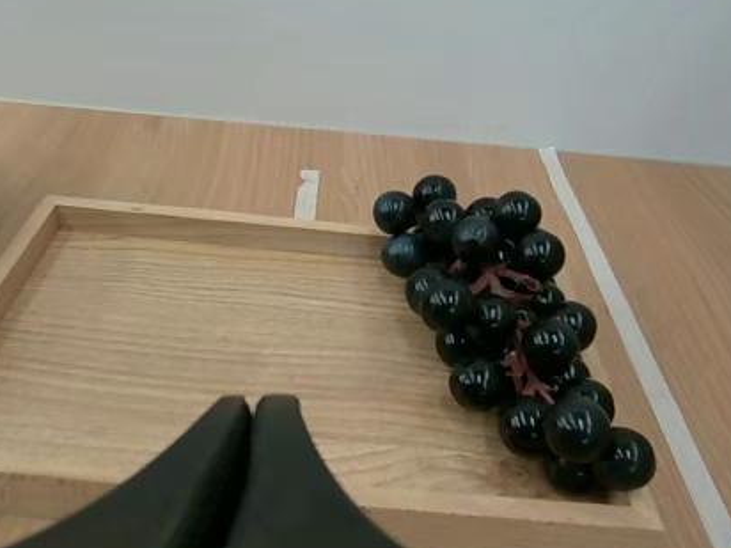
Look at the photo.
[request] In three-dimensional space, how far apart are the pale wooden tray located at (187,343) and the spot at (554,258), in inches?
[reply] 6.1 in.
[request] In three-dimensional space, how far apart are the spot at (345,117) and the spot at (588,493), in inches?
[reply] 12.0 in.
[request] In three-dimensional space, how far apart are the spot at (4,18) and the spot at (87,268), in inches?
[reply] 8.7 in.
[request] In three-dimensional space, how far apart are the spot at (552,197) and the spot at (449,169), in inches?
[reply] 2.6 in.
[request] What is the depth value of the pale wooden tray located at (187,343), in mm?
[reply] 289 mm.
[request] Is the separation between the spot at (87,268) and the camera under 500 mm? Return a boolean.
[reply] True
